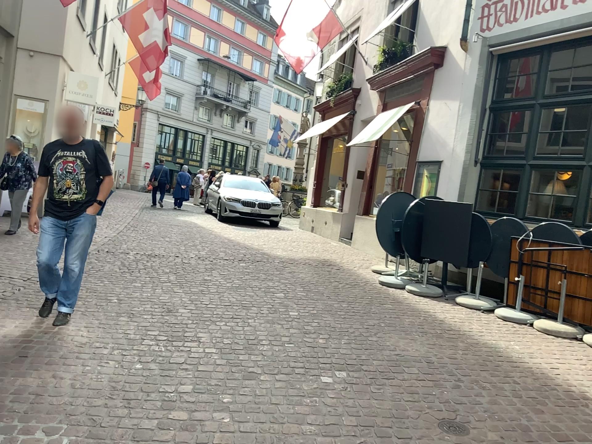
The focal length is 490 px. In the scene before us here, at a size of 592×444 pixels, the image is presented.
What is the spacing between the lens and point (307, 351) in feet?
12.3

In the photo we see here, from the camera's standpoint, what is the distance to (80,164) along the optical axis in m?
3.81

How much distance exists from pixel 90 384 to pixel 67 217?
1.48m

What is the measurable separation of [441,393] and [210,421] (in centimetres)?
152

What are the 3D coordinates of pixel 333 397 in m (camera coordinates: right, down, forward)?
(0.25, 1.07, 3.00)

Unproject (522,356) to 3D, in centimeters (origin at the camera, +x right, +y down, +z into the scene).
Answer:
(192, 111, 409)

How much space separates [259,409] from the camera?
2771 millimetres

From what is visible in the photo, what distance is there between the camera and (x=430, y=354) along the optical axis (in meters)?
3.93

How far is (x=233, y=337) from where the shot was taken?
393 cm

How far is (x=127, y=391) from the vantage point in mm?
2869

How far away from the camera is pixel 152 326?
13.3 feet

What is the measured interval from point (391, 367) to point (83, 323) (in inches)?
95.3

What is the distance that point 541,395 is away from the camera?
10.8 feet

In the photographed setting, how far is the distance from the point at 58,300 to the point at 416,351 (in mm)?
2932

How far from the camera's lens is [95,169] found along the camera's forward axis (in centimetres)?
391

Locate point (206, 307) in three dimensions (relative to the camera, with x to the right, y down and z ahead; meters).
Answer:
(-0.82, 0.82, 4.72)
